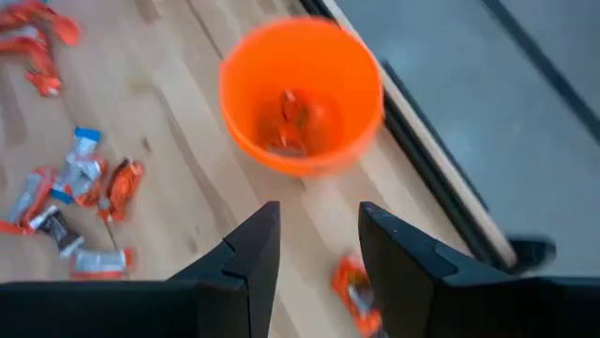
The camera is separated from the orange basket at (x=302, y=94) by 38 cm.
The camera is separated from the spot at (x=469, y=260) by 6 cm.
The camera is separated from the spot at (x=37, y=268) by 35 cm.
